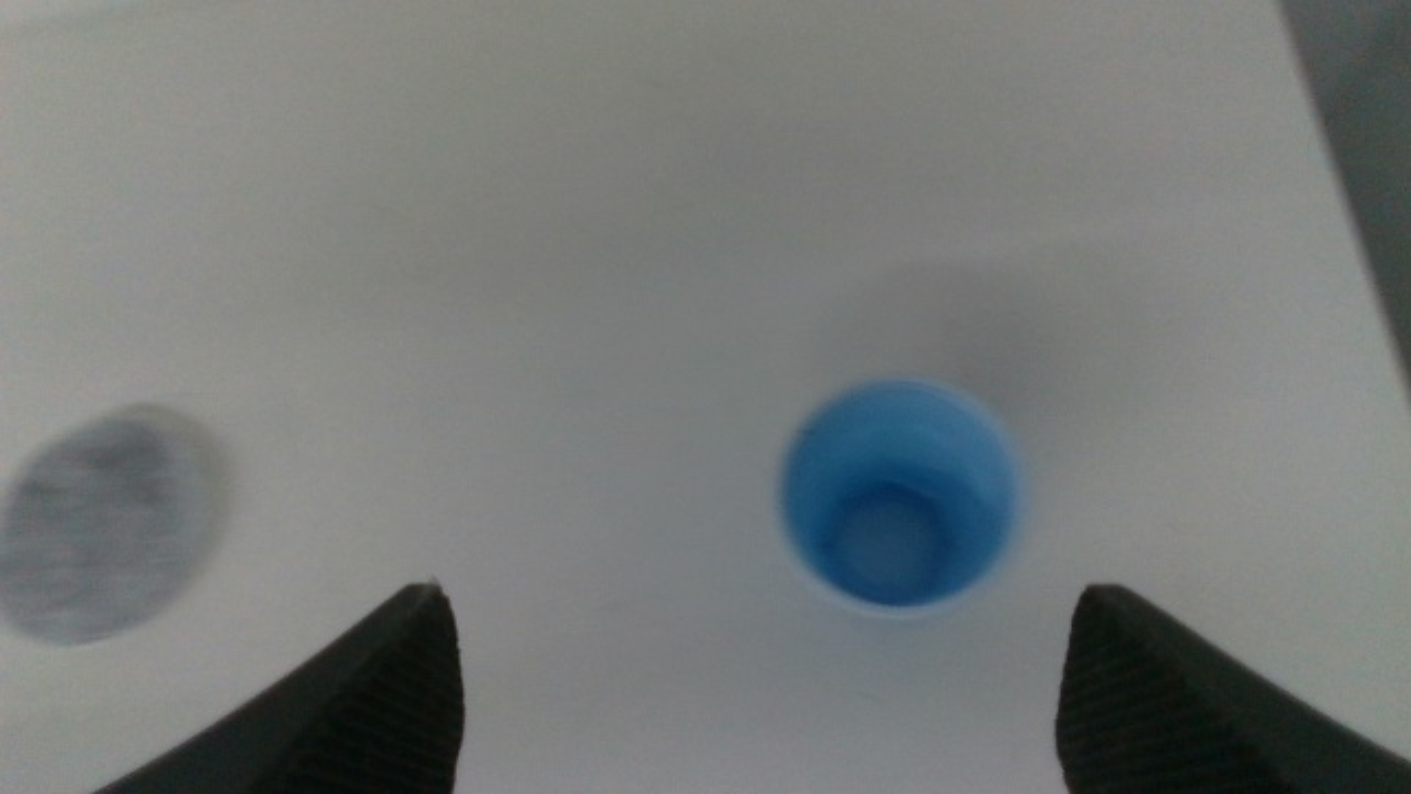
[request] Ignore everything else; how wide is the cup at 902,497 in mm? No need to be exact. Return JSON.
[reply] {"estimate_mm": 67}
